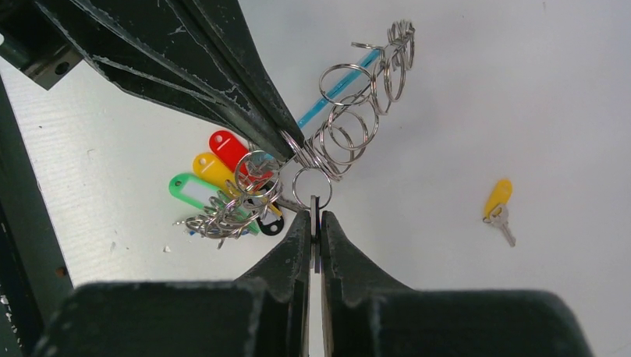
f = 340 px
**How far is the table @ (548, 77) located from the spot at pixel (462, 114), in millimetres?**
125 mm

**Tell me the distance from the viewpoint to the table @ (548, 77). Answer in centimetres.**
37.2 cm

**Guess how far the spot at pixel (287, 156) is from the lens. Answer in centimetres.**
14.1 cm

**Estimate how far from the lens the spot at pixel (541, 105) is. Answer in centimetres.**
36.9 cm

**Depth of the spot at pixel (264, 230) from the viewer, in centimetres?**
29.0 cm

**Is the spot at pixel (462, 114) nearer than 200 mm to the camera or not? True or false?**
false

